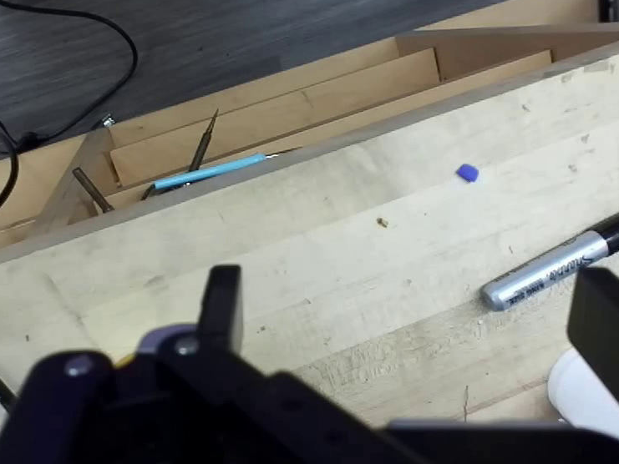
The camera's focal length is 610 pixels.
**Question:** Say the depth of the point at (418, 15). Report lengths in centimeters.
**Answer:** 128.8

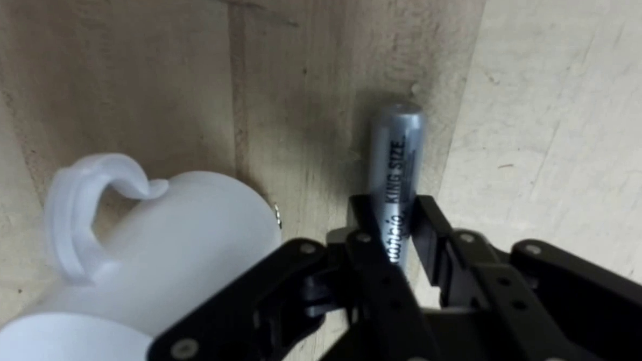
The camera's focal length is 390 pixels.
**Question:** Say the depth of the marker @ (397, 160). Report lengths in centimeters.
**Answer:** 15.2

